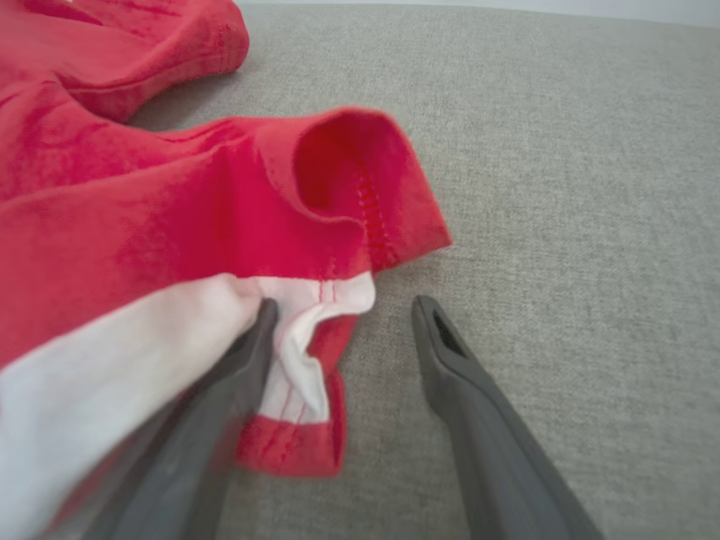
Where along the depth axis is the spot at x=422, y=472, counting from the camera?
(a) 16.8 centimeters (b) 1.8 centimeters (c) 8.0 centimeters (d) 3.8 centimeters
c
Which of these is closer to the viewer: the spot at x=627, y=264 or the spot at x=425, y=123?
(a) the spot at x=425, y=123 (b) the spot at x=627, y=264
b
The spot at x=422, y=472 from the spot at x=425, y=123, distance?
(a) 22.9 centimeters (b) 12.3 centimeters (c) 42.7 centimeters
b
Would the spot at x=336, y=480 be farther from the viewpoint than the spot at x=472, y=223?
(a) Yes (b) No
b
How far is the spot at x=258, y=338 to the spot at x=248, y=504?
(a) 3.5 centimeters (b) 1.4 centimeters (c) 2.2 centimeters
a
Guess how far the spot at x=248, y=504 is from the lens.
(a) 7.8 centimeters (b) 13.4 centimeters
a
